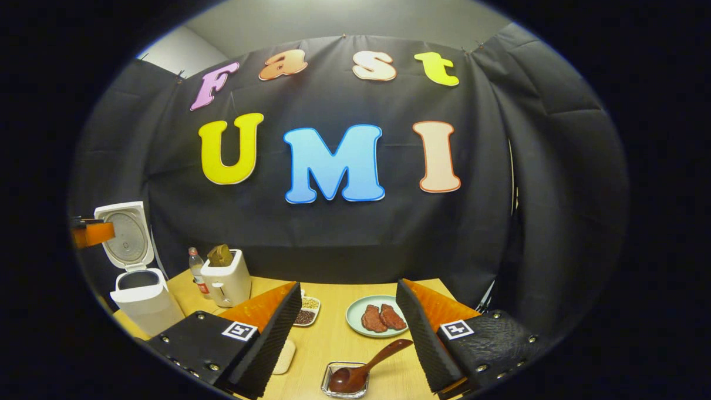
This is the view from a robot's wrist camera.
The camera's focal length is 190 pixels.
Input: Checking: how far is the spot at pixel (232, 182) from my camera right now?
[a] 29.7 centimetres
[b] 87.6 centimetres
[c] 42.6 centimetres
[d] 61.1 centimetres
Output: [d]
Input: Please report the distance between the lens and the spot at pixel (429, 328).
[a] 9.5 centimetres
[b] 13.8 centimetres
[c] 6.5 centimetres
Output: [c]
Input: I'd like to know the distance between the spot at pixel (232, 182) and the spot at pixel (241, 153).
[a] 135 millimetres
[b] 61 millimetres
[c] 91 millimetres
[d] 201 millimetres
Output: [a]
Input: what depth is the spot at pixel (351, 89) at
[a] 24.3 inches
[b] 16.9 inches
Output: [a]
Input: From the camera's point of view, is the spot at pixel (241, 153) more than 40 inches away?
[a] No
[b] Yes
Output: [a]
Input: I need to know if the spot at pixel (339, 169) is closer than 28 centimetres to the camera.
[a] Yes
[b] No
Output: [b]
